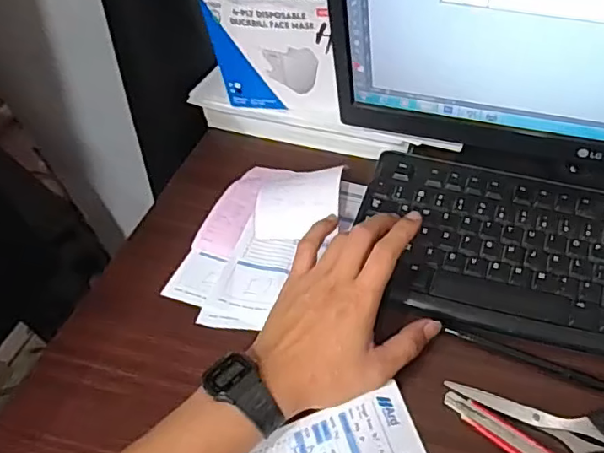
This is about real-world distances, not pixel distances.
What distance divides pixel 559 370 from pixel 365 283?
166 millimetres

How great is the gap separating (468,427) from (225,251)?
0.847 ft

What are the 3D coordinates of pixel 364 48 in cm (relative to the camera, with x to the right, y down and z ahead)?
(5.3, -14.1, 43.6)

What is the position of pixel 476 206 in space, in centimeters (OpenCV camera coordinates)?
(15.8, -1.8, 47.3)

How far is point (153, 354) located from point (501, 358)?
0.913ft

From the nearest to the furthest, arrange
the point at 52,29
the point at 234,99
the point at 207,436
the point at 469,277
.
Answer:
the point at 207,436 < the point at 469,277 < the point at 234,99 < the point at 52,29

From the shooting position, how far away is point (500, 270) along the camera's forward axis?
0.436m

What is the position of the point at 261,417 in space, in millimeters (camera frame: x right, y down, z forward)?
(-23, 127, 379)

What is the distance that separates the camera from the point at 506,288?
1.407ft

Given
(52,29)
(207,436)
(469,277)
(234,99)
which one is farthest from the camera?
(52,29)

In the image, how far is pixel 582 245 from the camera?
428mm

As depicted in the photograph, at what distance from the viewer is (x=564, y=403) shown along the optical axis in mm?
375

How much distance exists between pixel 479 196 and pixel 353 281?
0.510ft

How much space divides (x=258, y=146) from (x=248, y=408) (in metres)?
0.306

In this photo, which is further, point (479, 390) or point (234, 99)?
point (234, 99)

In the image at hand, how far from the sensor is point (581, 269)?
0.416 metres

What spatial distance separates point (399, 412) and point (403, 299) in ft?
0.294

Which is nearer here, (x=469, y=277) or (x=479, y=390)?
(x=479, y=390)

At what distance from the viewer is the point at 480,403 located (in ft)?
1.275

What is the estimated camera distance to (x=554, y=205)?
0.455 m

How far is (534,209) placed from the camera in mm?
457

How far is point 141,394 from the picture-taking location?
46.2cm
